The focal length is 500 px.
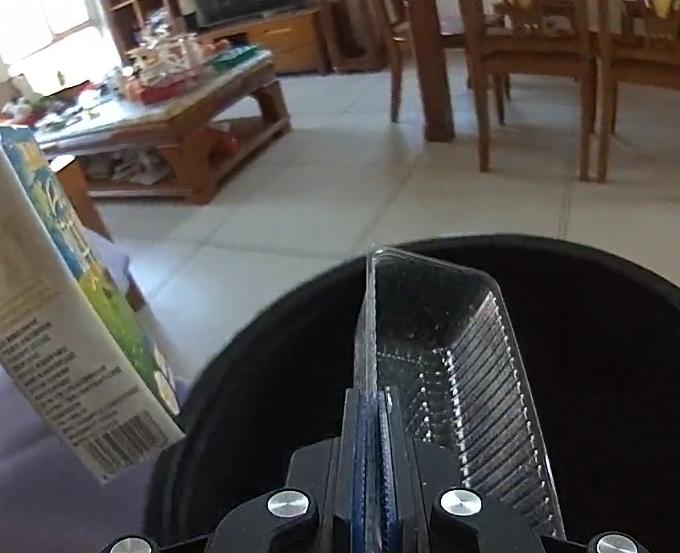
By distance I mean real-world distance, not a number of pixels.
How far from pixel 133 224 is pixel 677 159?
2333 mm

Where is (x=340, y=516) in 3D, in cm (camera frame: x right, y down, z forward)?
(0.0, 4.0, 7.7)

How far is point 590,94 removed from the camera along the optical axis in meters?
1.50

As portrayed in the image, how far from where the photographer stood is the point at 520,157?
72.09 inches

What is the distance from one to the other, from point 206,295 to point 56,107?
238.8 centimetres

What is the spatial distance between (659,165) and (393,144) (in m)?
1.13

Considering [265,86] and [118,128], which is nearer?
[118,128]

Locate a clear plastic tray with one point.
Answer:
(442, 346)

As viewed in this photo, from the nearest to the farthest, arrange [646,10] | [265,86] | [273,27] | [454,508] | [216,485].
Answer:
[454,508] → [216,485] → [646,10] → [265,86] → [273,27]

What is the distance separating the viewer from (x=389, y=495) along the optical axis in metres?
0.08

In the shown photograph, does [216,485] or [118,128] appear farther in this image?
[118,128]

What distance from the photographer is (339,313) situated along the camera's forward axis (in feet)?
0.92

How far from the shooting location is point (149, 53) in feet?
7.64

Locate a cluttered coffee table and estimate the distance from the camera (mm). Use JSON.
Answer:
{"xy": [176, 113], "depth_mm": 1831}

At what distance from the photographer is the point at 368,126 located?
91.93 inches

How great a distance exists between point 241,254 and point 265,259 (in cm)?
11.5

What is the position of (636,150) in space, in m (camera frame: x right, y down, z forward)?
(1.201, -0.521, 1.726)

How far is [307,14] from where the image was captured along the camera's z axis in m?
3.04

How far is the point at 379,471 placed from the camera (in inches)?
3.68
